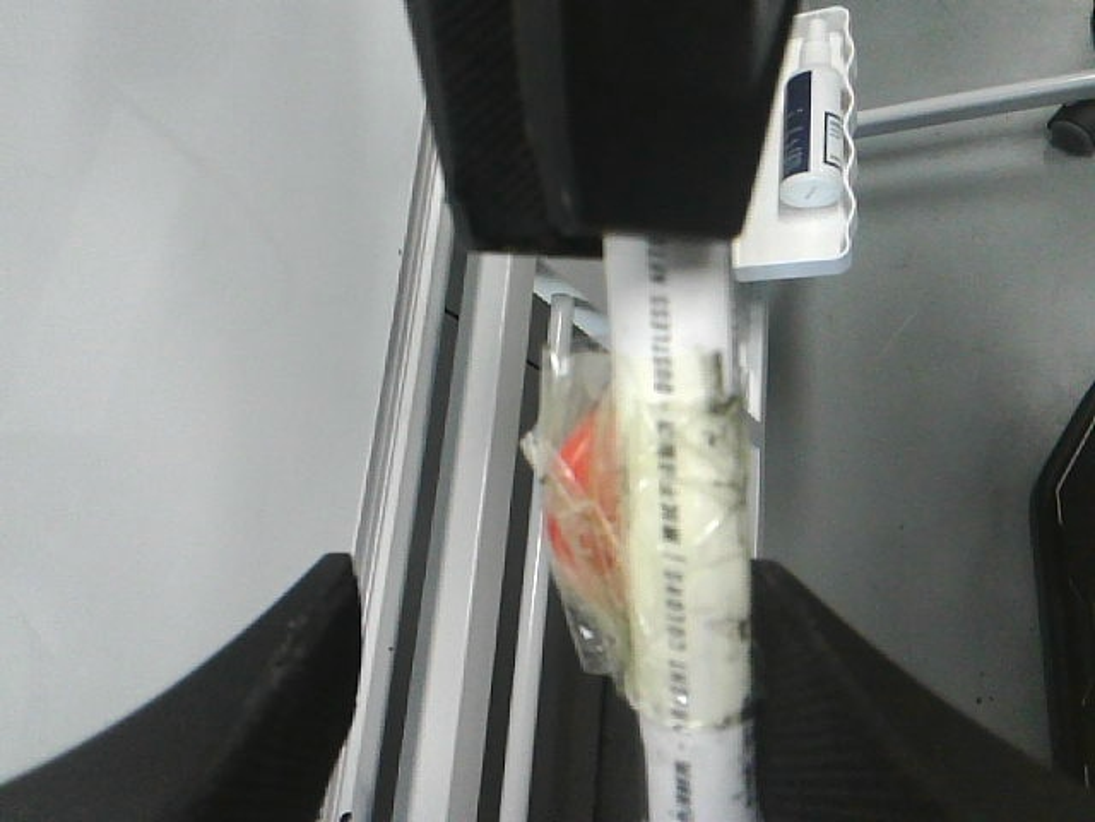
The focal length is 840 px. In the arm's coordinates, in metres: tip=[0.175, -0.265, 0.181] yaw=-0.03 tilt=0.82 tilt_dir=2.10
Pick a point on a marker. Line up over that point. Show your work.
Marker: pixel (683, 567)
Where the gripper would land: (548, 617)
Error right in the picture ≈ 0.023 m
Error up in the picture ≈ 0.005 m
Picture right, in the arm's axes = (cos(yaw), sin(yaw)) = (cos(-0.03), sin(-0.03)) = (1.000, -0.030)
Picture up, in the arm's axes = (-sin(yaw), cos(yaw)) = (0.030, 1.000)
Move = error right × picture right + error up × picture up = 0.023 × (1.000, -0.030) + 0.005 × (0.030, 1.000) = (0.023, 0.004) m
Goal = tip + move = (0.175, -0.265) + (0.023, 0.004) = (0.198, -0.261) m
Length of the move = √(0.023² + 0.004²) = 0.023 m
Lined up already (within 0.02 m)? 0.023 ≥ 0.02, so no
